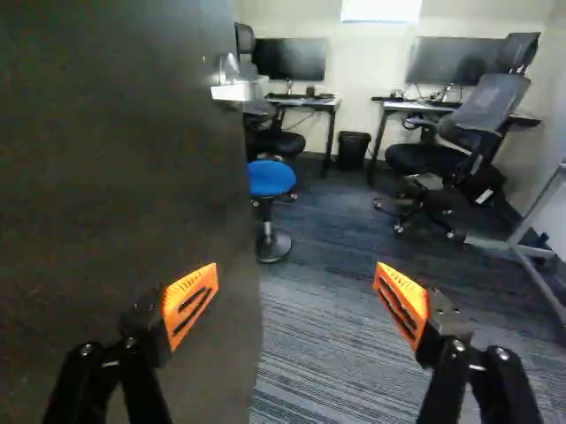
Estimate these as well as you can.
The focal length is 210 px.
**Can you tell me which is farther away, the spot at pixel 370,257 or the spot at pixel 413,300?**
The spot at pixel 370,257

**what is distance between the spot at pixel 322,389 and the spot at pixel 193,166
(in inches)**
37.0in

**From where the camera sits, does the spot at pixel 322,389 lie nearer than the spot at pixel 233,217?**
Nope

